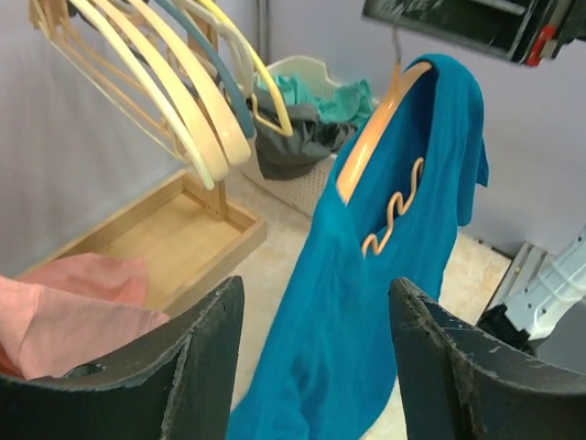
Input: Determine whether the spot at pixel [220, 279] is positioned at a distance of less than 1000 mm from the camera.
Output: Yep
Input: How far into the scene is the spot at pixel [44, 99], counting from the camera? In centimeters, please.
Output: About 73.7 cm from the camera.
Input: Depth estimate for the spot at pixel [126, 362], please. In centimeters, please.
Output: Depth: 8.1 cm.
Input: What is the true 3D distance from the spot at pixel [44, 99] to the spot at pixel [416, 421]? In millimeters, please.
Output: That's roughly 812 mm.
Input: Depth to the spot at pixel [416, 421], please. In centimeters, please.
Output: Somewhere near 10.4 cm.
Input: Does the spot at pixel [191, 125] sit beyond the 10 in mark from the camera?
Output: Yep
